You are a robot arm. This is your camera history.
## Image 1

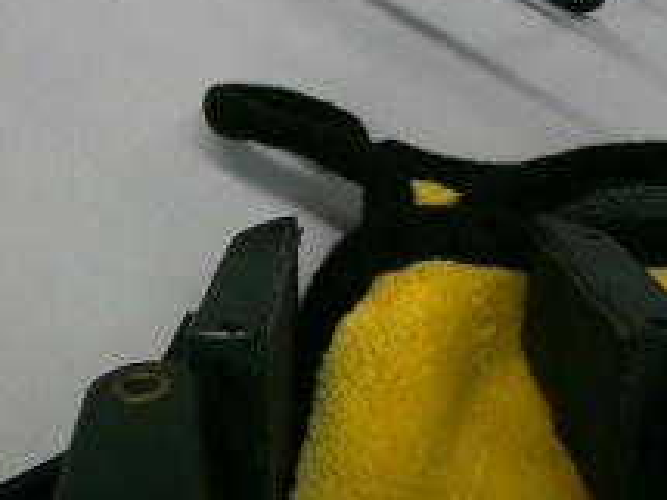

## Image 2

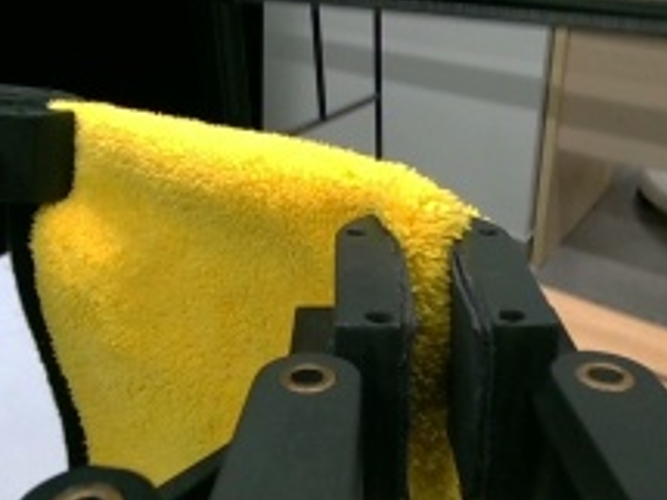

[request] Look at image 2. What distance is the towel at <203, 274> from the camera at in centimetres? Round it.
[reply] around 16 centimetres
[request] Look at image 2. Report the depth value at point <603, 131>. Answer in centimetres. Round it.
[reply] around 147 centimetres
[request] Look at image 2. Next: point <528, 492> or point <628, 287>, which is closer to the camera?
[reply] point <528, 492>
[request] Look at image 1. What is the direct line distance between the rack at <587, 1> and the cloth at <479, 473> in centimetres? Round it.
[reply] around 11 centimetres
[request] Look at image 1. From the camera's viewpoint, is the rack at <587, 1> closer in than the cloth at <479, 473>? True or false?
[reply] false
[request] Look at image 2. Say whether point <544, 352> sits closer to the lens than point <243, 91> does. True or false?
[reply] true
